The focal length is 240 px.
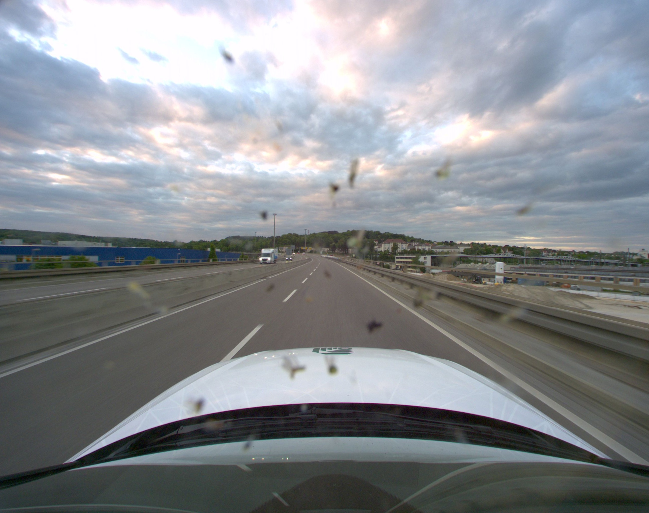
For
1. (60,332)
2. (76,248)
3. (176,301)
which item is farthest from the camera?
(76,248)

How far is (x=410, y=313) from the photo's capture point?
254 inches

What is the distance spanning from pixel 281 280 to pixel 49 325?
37.8 feet

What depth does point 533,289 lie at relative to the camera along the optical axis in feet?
177

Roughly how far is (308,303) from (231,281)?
738cm

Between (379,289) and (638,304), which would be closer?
(379,289)

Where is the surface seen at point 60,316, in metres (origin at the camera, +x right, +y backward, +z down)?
(-5.57, -5.04, 1.26)

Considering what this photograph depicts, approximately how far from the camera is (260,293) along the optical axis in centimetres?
1033

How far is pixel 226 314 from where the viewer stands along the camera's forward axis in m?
6.60

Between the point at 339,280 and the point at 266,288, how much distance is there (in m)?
5.11

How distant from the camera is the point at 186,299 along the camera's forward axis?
28.0 ft

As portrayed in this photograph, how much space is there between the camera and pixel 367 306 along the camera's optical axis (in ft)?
24.1

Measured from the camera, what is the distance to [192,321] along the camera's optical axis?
235 inches

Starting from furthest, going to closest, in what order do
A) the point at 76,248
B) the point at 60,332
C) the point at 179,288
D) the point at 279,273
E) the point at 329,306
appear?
the point at 76,248, the point at 279,273, the point at 179,288, the point at 329,306, the point at 60,332

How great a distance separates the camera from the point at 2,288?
1068cm

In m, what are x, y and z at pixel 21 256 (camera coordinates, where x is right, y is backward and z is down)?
(-96.50, -76.16, 0.47)

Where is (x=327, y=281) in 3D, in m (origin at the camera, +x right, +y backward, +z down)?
(-0.08, -14.76, 1.60)

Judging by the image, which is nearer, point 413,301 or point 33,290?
point 413,301

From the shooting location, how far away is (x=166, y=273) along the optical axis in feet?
68.6

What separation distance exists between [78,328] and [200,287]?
5.49 meters

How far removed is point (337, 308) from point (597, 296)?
10974cm

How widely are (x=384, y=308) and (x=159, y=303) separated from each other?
6.98 m

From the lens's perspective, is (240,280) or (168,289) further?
(240,280)
